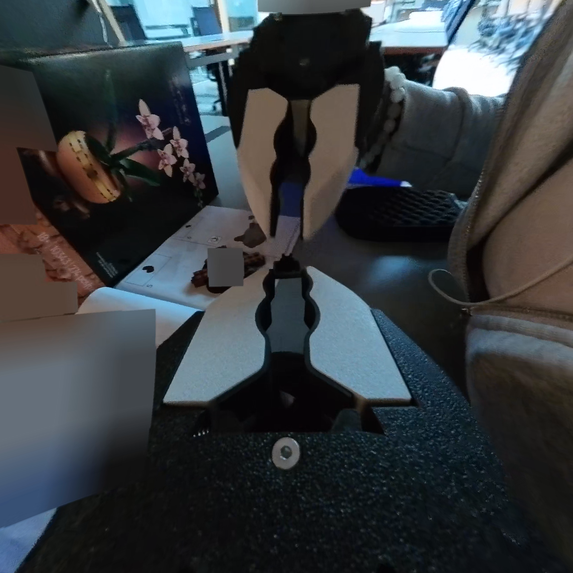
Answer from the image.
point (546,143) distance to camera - 12.3 cm
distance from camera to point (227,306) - 9.7 cm
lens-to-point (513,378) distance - 12.0 cm
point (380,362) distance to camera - 7.3 cm
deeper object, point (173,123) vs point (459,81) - point (459,81)
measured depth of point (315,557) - 3.8 cm
